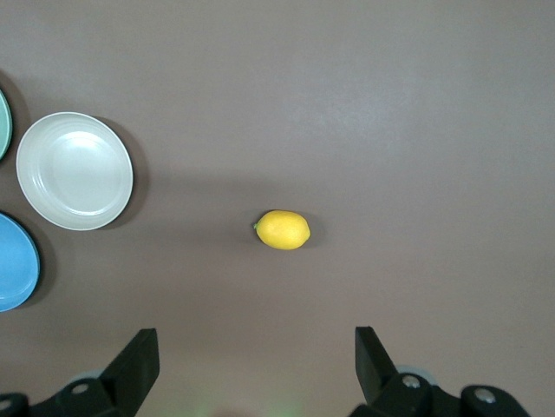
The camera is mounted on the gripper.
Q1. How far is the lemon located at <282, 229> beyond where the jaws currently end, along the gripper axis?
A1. 0.366 metres ahead.

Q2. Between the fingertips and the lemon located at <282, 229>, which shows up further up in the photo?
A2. In the photo, the lemon located at <282, 229> appears further up.

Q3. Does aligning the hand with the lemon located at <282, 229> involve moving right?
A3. yep

